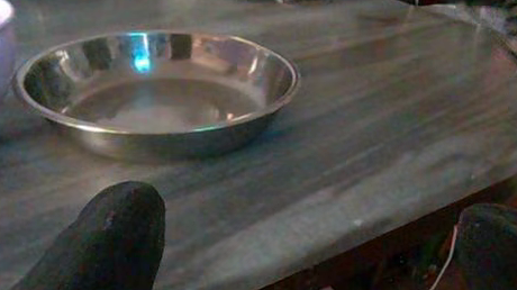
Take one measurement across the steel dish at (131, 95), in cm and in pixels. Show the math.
Physical size: about 13.5 cm
Endpoints: (18, 95), (293, 95)
Apparent size = 293 - 18 = 275 px
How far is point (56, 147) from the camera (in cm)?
22.6
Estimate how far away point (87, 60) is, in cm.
27.3
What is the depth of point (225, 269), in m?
0.172
